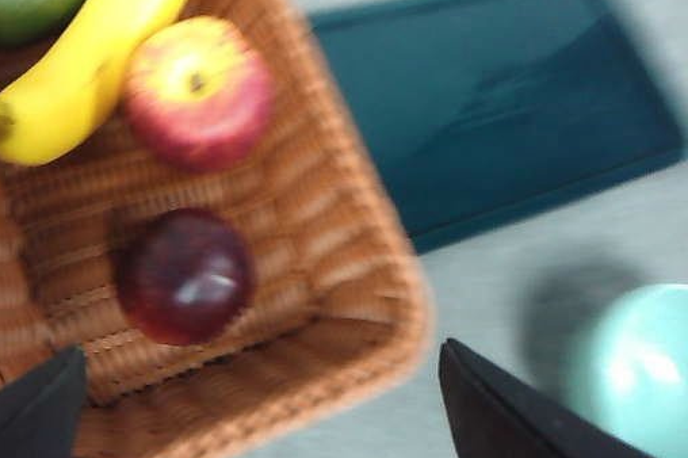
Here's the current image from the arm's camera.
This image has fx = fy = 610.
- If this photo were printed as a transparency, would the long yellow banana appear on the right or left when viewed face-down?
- right
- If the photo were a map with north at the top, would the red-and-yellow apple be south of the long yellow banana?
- yes
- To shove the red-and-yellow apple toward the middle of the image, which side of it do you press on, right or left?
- left
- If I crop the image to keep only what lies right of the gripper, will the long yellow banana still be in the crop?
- no
